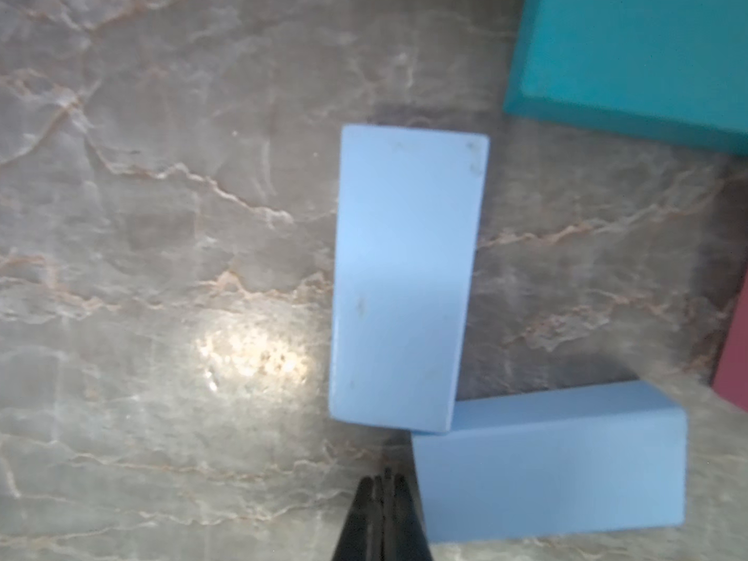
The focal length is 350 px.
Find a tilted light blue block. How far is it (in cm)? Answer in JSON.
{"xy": [547, 462], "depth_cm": 8.1}
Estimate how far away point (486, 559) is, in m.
0.10
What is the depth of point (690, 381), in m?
0.09
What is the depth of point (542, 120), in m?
0.08
